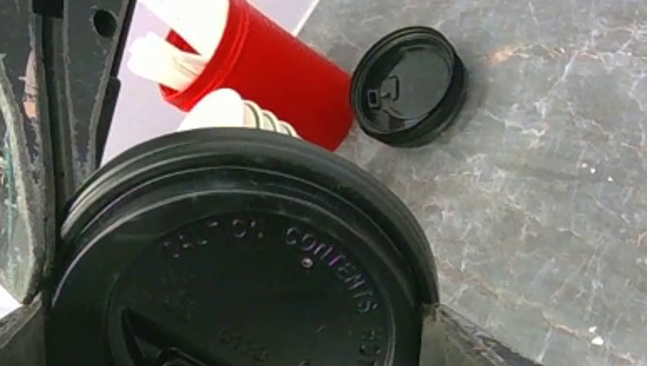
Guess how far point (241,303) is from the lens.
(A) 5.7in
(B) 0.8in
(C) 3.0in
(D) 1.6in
(A)
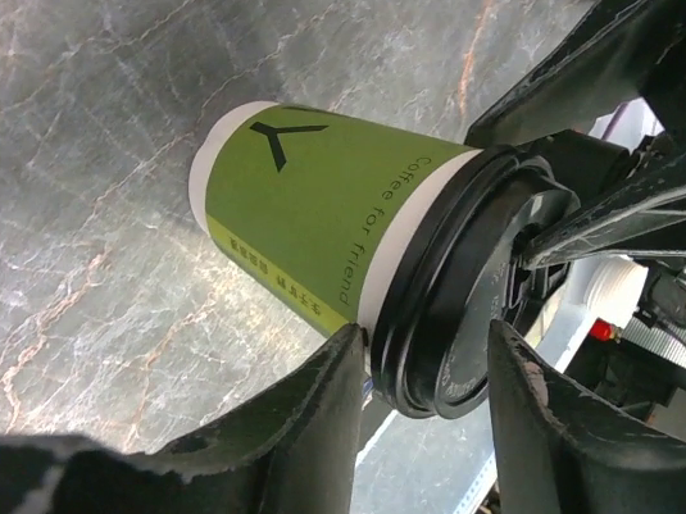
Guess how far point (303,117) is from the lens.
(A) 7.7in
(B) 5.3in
(A)
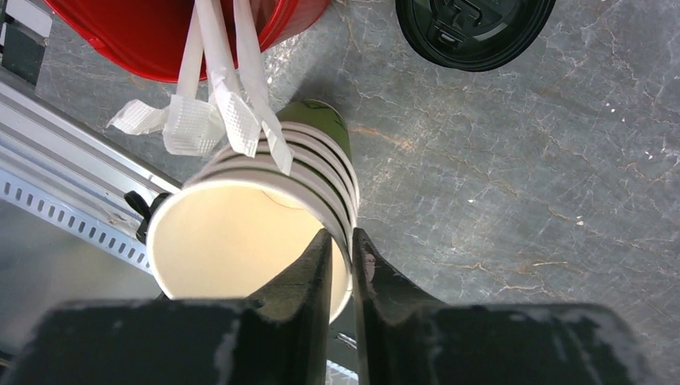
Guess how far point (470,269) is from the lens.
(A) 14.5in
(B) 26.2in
(A)
